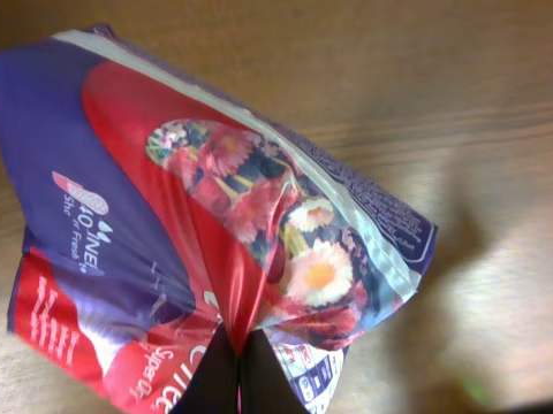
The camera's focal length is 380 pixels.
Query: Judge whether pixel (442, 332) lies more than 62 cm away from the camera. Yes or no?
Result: No
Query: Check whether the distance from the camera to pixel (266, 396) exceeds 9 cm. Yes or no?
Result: No
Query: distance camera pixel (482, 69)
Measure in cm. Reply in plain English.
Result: Approximately 29.0 cm.
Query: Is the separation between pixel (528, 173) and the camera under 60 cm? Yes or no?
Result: Yes
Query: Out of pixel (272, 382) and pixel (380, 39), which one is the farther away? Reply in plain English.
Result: Pixel (380, 39) is more distant.
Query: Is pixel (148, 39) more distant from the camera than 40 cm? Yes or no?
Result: No
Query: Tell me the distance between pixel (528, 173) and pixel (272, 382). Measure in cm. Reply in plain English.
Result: About 34.3 cm, straight-line.
